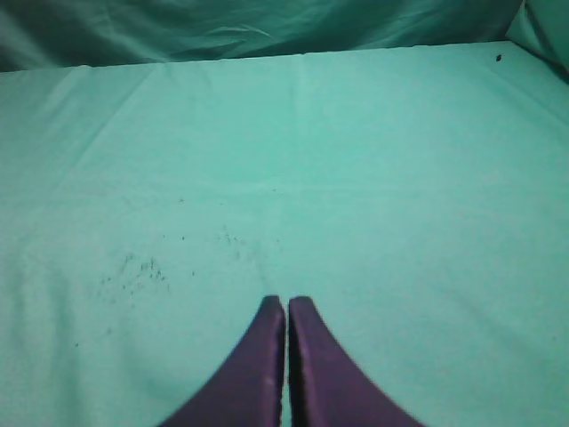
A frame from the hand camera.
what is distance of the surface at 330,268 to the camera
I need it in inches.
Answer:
12.4 in
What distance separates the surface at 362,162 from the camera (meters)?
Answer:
0.420 m
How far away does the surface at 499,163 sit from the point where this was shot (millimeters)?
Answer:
396 mm
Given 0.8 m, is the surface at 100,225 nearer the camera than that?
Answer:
yes
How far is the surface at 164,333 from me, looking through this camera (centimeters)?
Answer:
28.5 cm
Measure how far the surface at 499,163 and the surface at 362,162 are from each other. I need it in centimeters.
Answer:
12.1 cm
